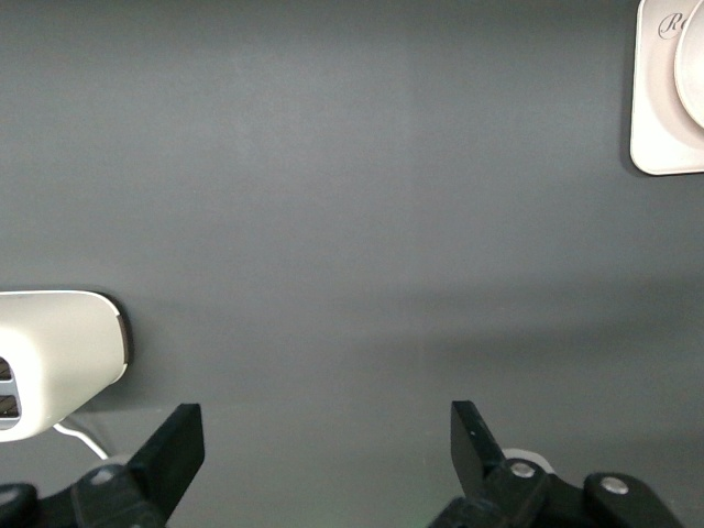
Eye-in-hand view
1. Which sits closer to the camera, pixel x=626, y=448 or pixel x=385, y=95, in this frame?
I'd say pixel x=385, y=95.
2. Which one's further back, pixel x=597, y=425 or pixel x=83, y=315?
Looks like pixel x=597, y=425.
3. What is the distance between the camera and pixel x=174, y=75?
Somewhere near 52.2 cm.
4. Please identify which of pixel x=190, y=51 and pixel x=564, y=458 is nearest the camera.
It's pixel x=190, y=51.
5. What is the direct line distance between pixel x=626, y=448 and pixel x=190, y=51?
That's roughly 79.2 cm.
